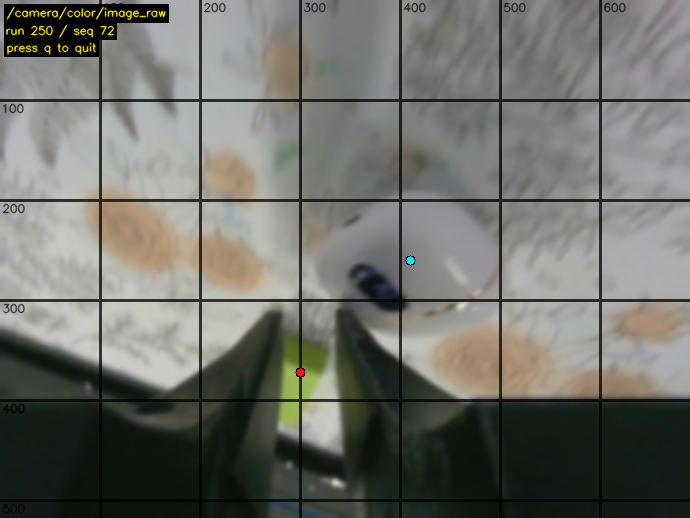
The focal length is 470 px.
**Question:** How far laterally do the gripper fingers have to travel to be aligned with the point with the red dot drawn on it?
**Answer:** Close to 0.3 cm left.

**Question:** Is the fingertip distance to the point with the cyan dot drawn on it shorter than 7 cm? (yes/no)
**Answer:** yes

